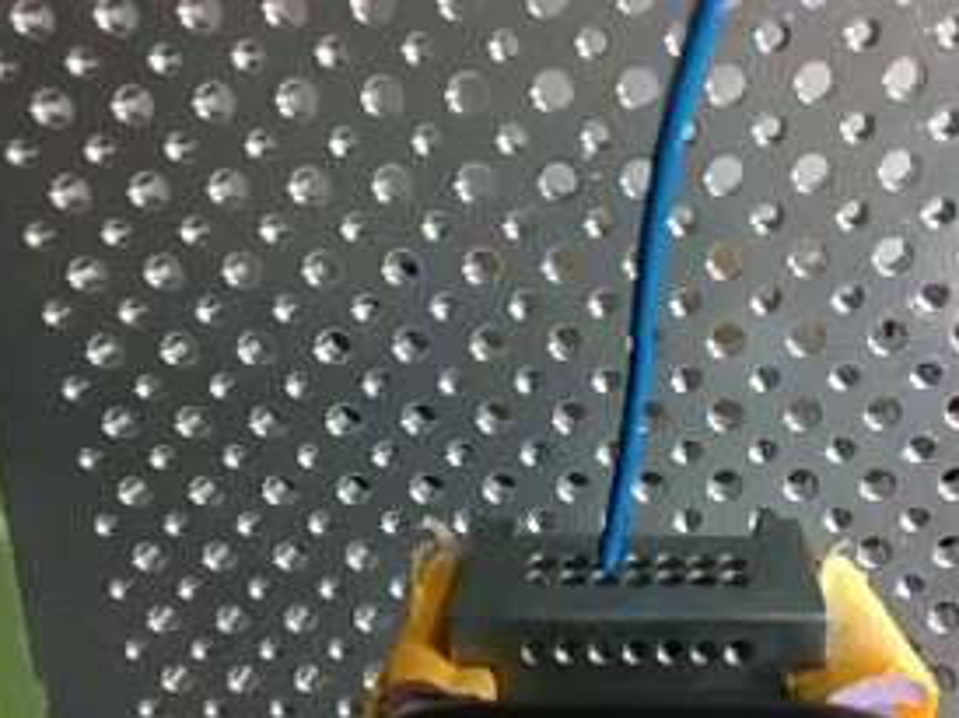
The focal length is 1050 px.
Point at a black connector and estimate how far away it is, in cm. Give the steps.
Location: (638, 653)
Endpoints: (449, 611), (824, 611)
Size in the image = 824 - 449 = 375 px
Real size ≈ 4.4 cm
Distance = focal length × real size / size in the image = 1050 × 4.4 / 375 = 12.3 cm
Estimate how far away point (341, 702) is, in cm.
31.2
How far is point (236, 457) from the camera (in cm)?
28.5
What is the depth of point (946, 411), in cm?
26.8
